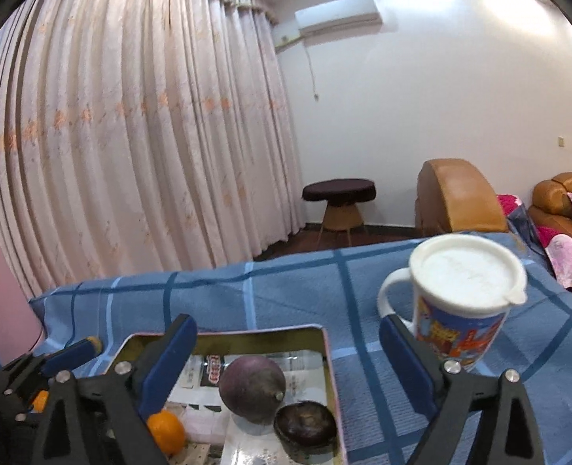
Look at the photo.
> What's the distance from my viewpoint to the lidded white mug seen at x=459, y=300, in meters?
0.116 m.
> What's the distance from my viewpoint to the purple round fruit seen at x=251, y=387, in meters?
0.140 m.
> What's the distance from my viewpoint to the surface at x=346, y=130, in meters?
2.171 m.
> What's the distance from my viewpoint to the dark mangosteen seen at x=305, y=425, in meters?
0.118 m.
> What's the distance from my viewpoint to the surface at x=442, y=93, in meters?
1.561 m.
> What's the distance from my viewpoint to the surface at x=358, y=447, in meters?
0.113 m.
